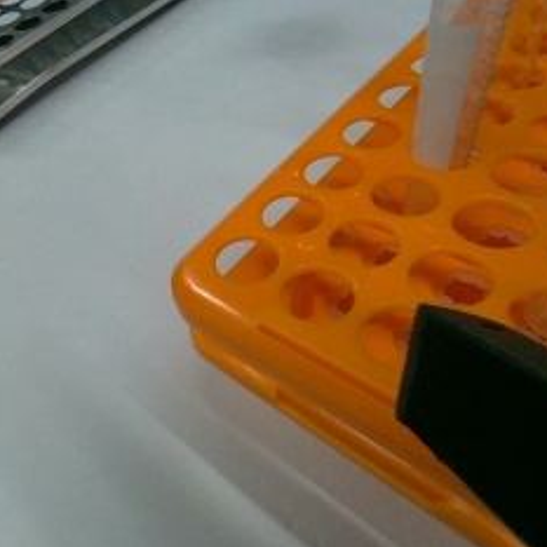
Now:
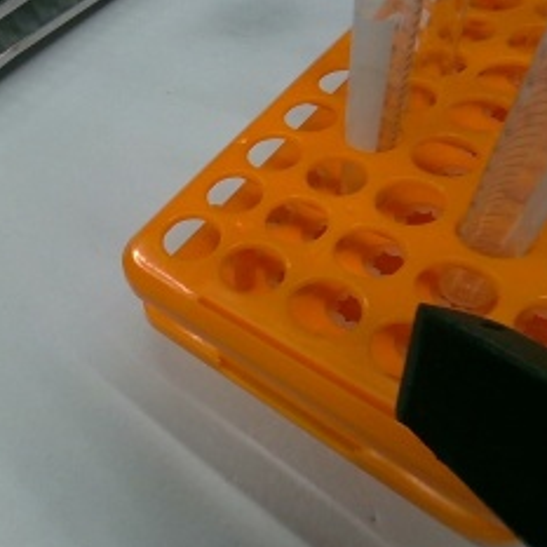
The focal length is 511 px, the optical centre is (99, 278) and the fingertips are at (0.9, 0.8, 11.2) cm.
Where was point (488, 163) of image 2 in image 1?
out of view
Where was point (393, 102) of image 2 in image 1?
[467, 116]
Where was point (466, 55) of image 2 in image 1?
[542, 68]
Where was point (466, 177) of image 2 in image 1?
out of view
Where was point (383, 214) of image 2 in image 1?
[464, 237]
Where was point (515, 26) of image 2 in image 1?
out of view
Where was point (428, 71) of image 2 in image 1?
[500, 86]
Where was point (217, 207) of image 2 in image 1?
[270, 229]
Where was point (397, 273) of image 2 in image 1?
[484, 302]
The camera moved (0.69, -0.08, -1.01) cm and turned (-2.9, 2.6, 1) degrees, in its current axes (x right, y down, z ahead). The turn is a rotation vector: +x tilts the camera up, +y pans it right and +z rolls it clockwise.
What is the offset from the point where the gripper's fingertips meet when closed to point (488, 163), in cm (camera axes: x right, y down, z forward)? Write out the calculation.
In image 1: out of view, so can't triangulate
Depth ~ 12.1 cm
Right of the camera = (x - centre x) * depth / focal length = (488 - 99) * 12.1 / 511 = 9.2 cm
Down from the camera = (y - centre y) * depth / focal length = (163 - 278) * 12.1 / 511 = -2.7 cm
Offset = (right, down, depth) - fingertips = (9.2, -2.7, 12.1) - (0.9, 0.8, 11.2) = (8.3, -3.5, 0.9) cm
Would closing now pinch that exact spot? no
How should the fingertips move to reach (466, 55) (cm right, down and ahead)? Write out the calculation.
In image 1: (542, 68)
Lens distortion: small
Corrected for the turn = (542, 68) rotated by (2.9, -2.6, -1) degrees = (508, 38)
Shift in x = 508 - 466 = 42 px
Pixels from centre = 508 - 99 = 409 px
Depth = (focal length * move right - pixels from centre * move ahead) / shift = (511 * 0.69 - 409 * (-1.01)) / 42 = (352.59 - (-413.09)) / 42 = 765.68 / 42 = 18.2 cm
Right of the camera ~ 13.2 cm
Down from the camera ~ -8.1 cm
Offset = (right, down, depth) - fingertips = (13.2, -8.1, 18.2) - (0.9, 0.8, 11.2) = (12.3, -8.9, 7.0) cm
Would closing now pinch that exact spot? no
